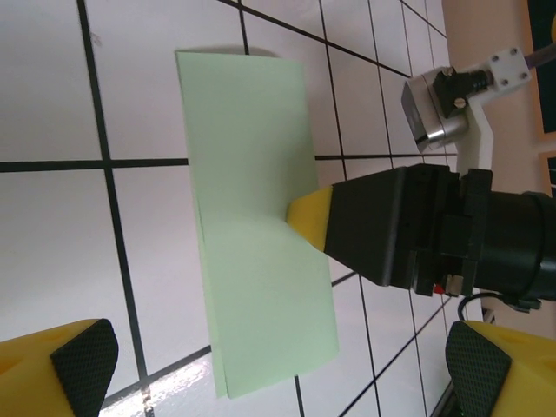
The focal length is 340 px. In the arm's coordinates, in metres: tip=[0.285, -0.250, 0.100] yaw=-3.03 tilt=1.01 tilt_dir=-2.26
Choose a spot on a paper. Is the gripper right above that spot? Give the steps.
Paper: at (252, 217)
Where the gripper would land: (128, 309)
Gap right in the image ≈ 0.073 m
Gap up in the image ≈ 0.050 m
Image right, in the arm's axes = (cos(yaw), sin(yaw)) = (cos(-3.03), sin(-3.03)) = (-0.994, -0.111)
Image up, in the arm's axes = (-sin(yaw), cos(yaw)) = (0.111, -0.994)
Move = gap right × image right + gap up × image up = 0.073 × (-0.994, -0.111) + 0.050 × (0.111, -0.994) = (-0.067, -0.058) m
New position = tip + move = (0.285, -0.250) + (-0.067, -0.058) = (0.218, -0.308) m
Distance to move = √((-0.067)² + (-0.058)²) = 0.089 m
Lined up (within 0.02 m)? 0.089 ≥ 0.02, so no
